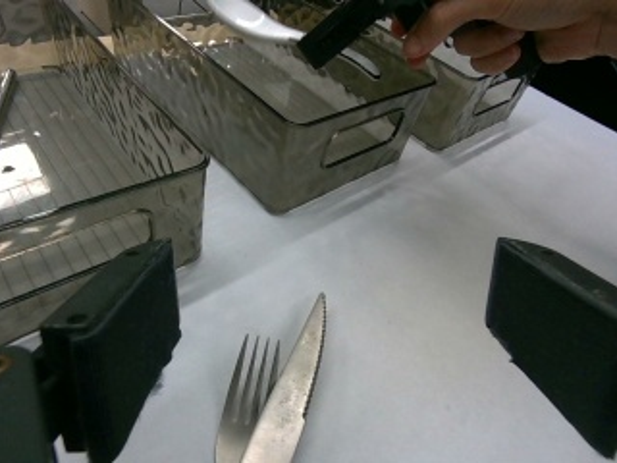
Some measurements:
Operator: Check whether the distance from the camera to the metal fork seen at (247,398) exceeds 390mm.
Robot: No
Operator: Check whether the distance from the camera to pixel (83,27) exceeds 600mm.
Robot: No
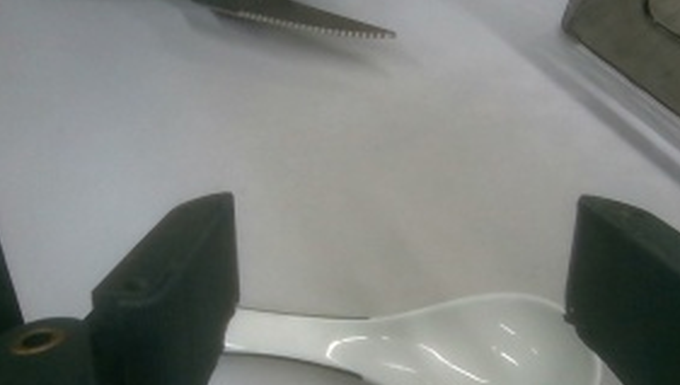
Operator: Check whether the distance from the camera to the knife seen at (308,20) exceeds 330mm.
Robot: No
Operator: Check whether the distance from the camera to the white ceramic spoon seen at (470,361) exceeds 120mm.
Robot: Yes
